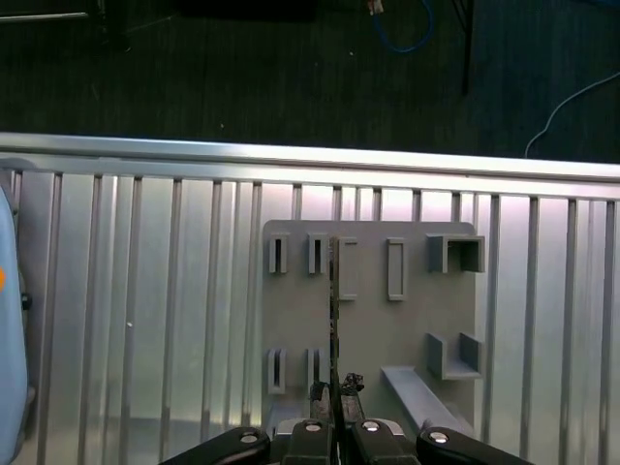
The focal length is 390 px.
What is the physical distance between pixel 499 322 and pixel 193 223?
0.317m

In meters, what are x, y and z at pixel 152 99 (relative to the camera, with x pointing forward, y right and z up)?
(1.161, -0.475, 0.421)

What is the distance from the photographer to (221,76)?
1165 mm

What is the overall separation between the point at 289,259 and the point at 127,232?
0.527 ft

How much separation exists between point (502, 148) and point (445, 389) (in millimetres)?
1030

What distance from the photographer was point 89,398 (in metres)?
0.372

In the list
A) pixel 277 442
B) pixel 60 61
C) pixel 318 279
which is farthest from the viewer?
pixel 60 61

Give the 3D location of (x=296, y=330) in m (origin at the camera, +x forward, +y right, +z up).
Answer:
(0.370, -0.011, -0.090)

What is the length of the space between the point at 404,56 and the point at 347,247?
1031mm

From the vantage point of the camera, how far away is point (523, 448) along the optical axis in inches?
14.88

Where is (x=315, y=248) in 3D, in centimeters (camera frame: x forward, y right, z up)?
(35.8, 0.6, -1.0)

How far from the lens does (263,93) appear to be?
116.5cm

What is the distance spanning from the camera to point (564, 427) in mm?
379

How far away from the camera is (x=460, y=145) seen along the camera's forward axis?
117.8 cm

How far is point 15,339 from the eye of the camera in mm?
332

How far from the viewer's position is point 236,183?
378mm

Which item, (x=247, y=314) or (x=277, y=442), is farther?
(x=247, y=314)

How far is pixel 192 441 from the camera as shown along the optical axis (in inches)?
14.72

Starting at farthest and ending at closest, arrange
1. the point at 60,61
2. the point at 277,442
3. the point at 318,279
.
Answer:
the point at 60,61
the point at 318,279
the point at 277,442

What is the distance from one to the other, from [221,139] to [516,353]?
39.37 inches

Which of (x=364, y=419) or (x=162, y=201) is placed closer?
(x=364, y=419)

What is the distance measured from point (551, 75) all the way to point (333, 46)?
0.699 metres
